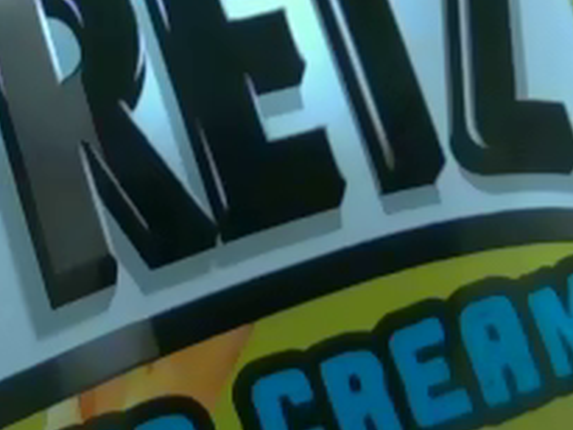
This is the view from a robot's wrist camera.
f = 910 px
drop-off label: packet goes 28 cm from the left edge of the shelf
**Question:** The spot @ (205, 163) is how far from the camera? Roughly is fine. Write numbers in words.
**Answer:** Seven centimetres.

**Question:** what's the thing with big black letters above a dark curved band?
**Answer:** printed product packaging

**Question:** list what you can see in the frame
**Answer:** close-up of printed packaging: big black letters, dark curved band, blue lettering on yellow-green

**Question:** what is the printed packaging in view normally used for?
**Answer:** holding and labelling a product, likely food

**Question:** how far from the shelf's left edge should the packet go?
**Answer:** 28 cm

